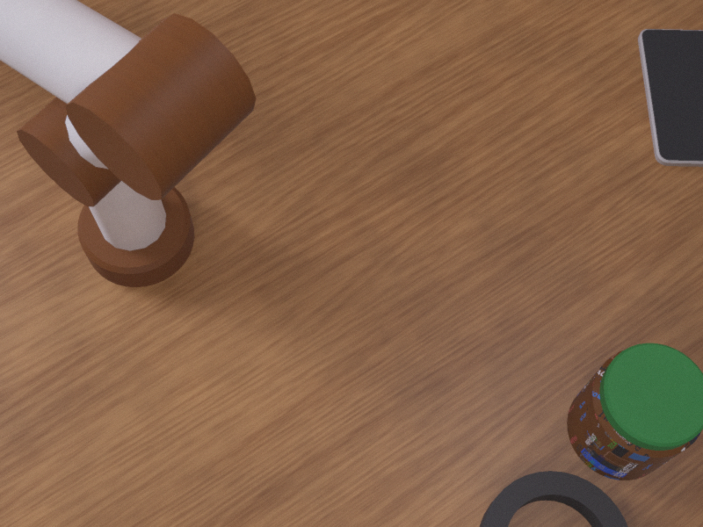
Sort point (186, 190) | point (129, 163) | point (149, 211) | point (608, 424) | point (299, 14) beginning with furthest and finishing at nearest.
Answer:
point (299, 14) → point (186, 190) → point (149, 211) → point (608, 424) → point (129, 163)

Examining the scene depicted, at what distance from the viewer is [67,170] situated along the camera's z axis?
1.990ft

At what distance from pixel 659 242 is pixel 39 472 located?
1.786 ft

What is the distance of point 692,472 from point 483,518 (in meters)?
0.172

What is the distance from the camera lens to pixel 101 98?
474 mm

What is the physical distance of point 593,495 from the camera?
68.5cm

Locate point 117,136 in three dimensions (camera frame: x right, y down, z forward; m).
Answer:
(-0.120, -0.065, 0.473)

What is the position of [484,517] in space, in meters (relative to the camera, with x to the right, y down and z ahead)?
(0.098, 0.188, 0.683)

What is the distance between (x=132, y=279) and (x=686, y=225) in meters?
0.478

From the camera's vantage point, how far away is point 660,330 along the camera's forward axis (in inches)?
30.21

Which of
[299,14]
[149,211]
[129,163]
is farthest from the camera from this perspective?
[299,14]

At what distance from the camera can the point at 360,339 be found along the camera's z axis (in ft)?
2.488

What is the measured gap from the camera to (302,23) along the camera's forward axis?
0.893 meters

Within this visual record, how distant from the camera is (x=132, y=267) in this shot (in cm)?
74.3

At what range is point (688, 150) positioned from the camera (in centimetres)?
83.2

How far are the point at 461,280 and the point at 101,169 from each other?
32.0cm

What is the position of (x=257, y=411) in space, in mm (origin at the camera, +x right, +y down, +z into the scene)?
(-74, 117, 731)

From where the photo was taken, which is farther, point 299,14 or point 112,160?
point 299,14

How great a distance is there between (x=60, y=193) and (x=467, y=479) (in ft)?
1.392

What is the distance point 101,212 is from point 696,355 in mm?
489

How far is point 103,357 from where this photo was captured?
2.451ft

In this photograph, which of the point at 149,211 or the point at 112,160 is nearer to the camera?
the point at 112,160
